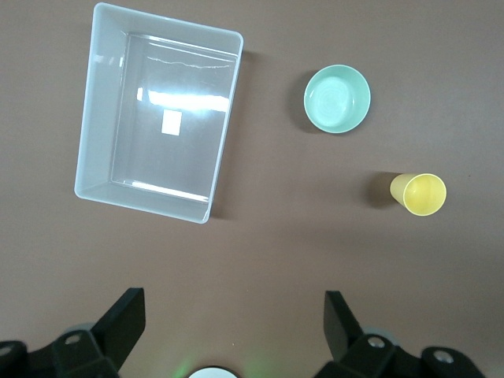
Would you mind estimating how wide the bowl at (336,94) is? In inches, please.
My estimate is 4.7 in.
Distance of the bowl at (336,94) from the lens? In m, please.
I'd say 0.588 m.
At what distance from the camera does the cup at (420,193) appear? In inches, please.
Approximately 23.6 in.
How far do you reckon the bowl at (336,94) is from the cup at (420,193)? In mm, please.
It comes to 256 mm.
